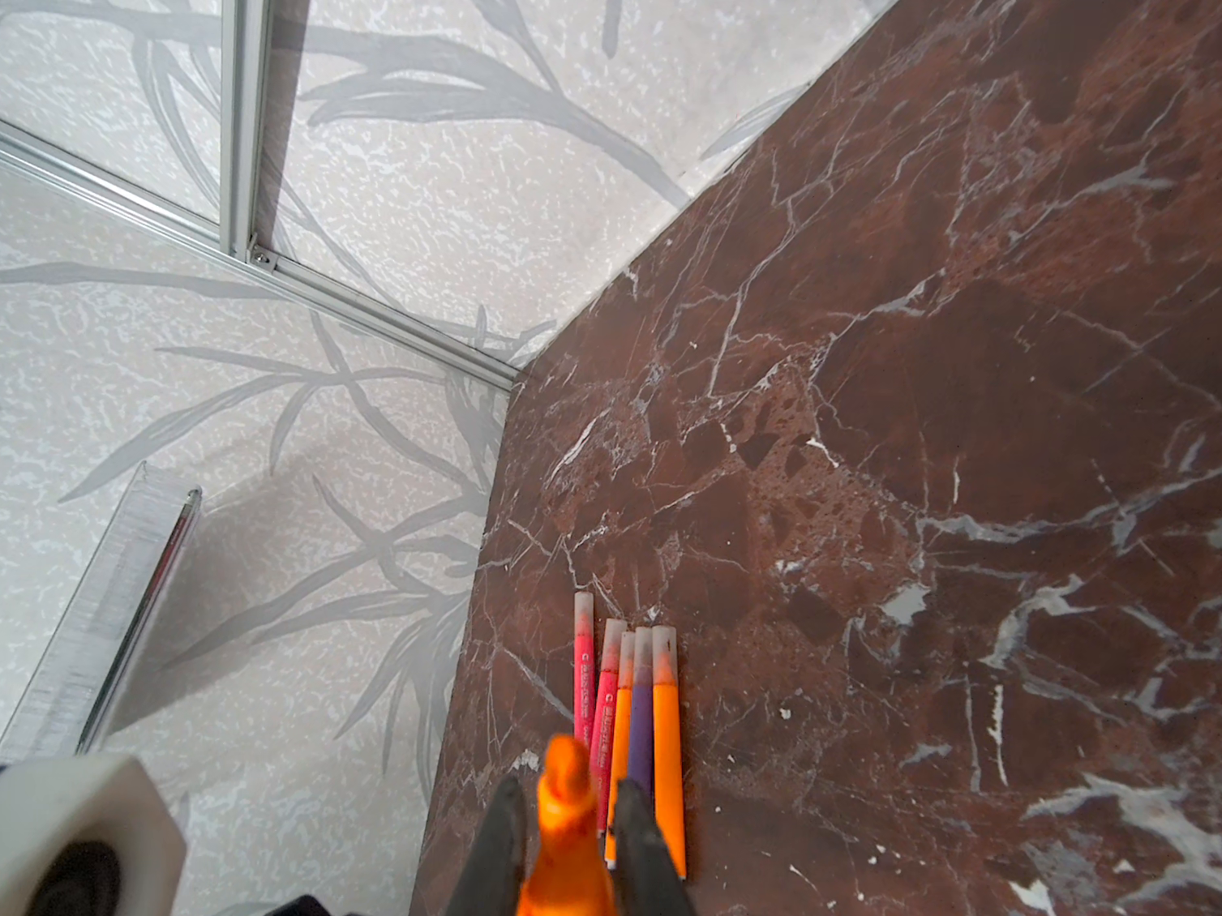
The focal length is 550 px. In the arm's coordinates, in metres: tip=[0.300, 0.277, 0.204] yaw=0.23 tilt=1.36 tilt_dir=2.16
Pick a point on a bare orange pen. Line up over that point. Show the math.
Bare orange pen: at (665, 639)
Where the gripper would land: (1080, 874)
Gap right in the image ≈ -0.155 m
Gap up in the image ≈ 0.135 m
Image right, in the arm's axes = (cos(yaw), sin(yaw)) = (cos(0.23), sin(0.23)) = (0.974, 0.228)
Image up, in the arm's axes = (-sin(yaw), cos(yaw)) = (-0.228, 0.974)
Move = gap right × image right + gap up × image up = -0.155 × (0.974, 0.228) + 0.135 × (-0.228, 0.974) = (-0.182, 0.096) m
New position = tip + move = (0.300, 0.277) + (-0.182, 0.096) = (0.118, 0.373) m
Distance to move = √((-0.182)² + 0.096²) = 0.206 m
Lined up to begin with (within 0.02 m)? 0.206 ≥ 0.02, so no
